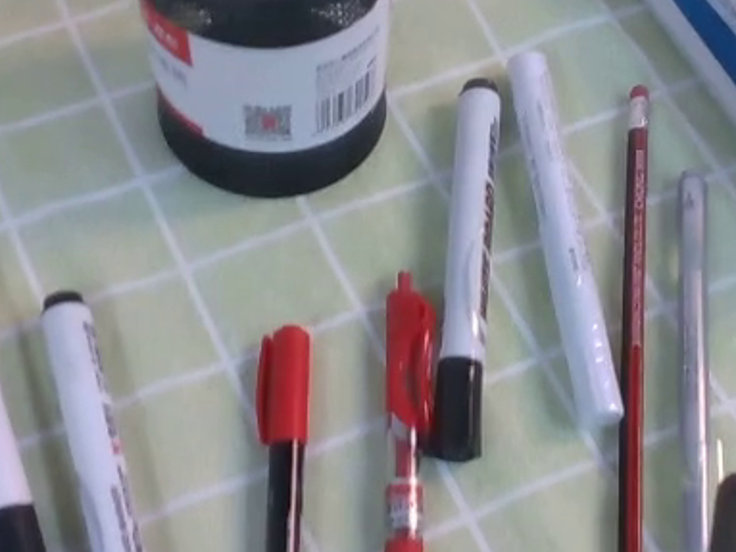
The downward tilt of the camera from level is 60°.
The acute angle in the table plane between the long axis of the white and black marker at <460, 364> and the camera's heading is 2°.
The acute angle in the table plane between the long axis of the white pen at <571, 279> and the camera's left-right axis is 84°.
